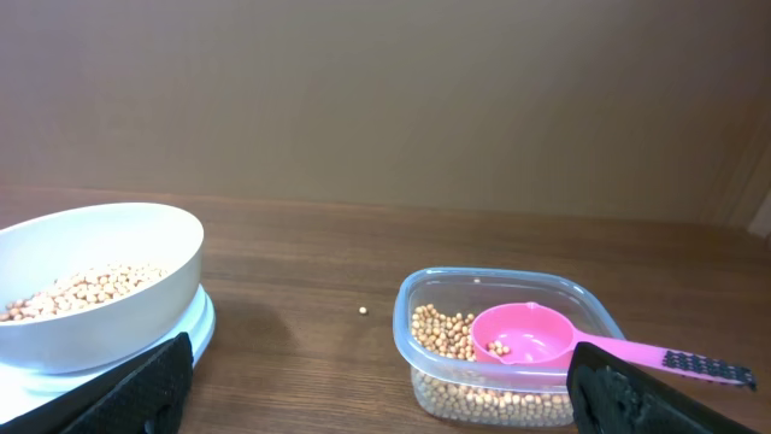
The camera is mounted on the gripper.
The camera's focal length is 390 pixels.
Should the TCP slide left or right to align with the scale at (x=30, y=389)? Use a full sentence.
The side of the gripper that the scale at (x=30, y=389) is on is the left.

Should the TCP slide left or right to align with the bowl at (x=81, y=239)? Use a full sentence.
The side of the gripper that the bowl at (x=81, y=239) is on is the left.

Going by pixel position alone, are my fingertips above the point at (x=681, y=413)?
Yes.

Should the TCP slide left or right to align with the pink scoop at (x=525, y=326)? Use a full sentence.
The side of the gripper that the pink scoop at (x=525, y=326) is on is the right.

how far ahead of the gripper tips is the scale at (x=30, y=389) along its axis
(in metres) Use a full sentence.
Moving straight along its axis, the tool tip reaches the level of the scale at (x=30, y=389) after 0.117 m.

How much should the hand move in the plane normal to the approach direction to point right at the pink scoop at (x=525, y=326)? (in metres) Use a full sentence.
In the end effector's frame, pointing the fingers straight at the pink scoop at (x=525, y=326) calls for a shift of 0.115 m right and 0.139 m down.

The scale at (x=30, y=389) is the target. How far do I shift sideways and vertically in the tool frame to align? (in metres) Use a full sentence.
In the tool frame, pointing the fingers straight at the scale at (x=30, y=389) calls for a shift of 0.238 m left and 0.145 m down.

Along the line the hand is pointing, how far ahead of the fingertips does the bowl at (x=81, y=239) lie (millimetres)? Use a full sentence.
The axial distance from the jaws to the bowl at (x=81, y=239) is 234 mm.

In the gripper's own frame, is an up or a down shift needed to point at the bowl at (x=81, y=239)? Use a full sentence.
To aim directly at the bowl at (x=81, y=239), the end effector must shift, in its own frame, down.

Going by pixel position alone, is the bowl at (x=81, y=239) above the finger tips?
Yes.

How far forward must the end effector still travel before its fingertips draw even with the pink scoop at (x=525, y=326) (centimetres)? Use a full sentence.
The gripper's remaining advance to be level with the pink scoop at (x=525, y=326) is 17.7 cm.

